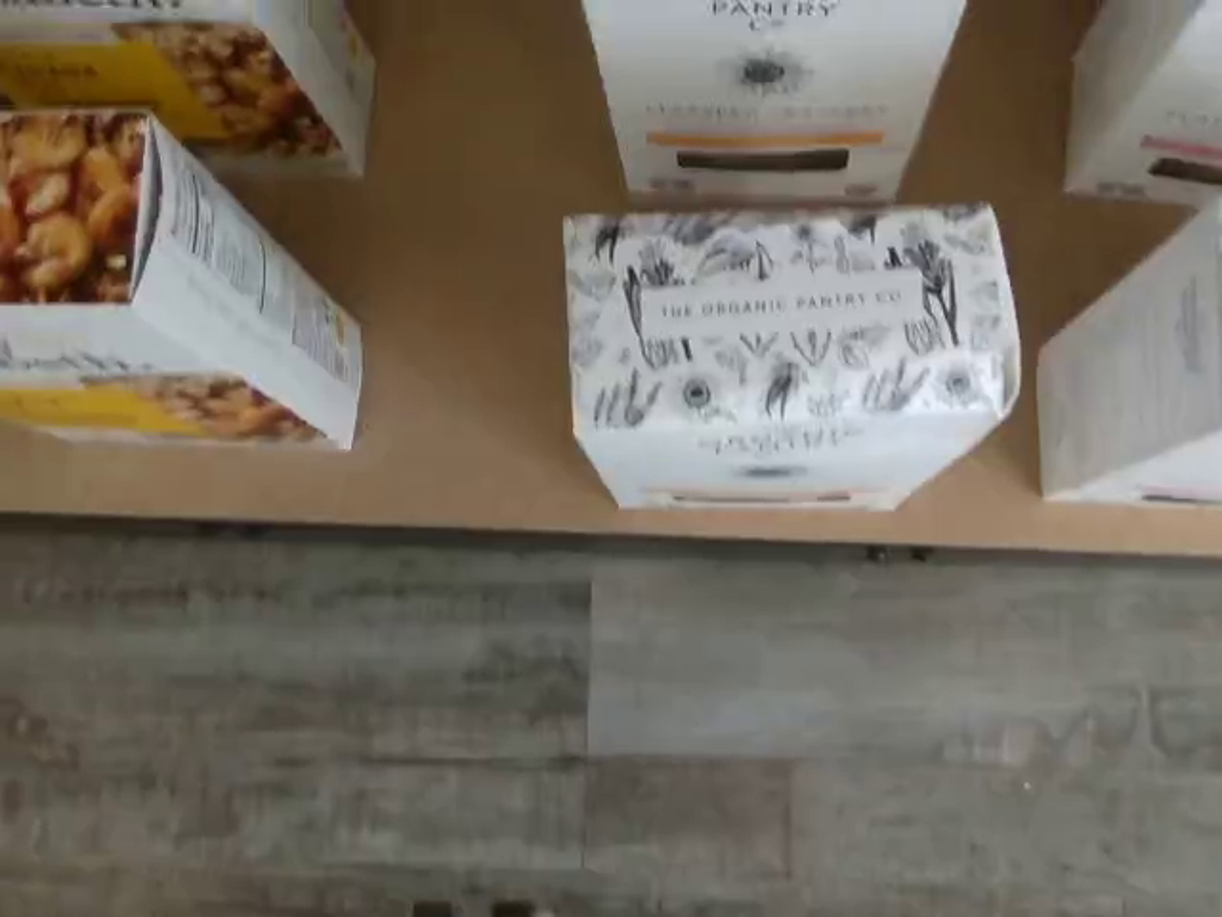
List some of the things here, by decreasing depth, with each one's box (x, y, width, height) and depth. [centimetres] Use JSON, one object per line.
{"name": "nut snack box", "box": [0, 0, 374, 174], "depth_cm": 44.8}
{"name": "plain white box", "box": [584, 0, 380, 201], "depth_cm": 42.6}
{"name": "plain white box", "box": [1067, 0, 155, 206], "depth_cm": 42.4}
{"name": "plain white box", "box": [1039, 203, 183, 301], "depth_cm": 38.4}
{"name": "nut snack box", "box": [0, 109, 363, 340], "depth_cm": 32.1}
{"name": "white patterned box", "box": [565, 206, 457, 304], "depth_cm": 31.6}

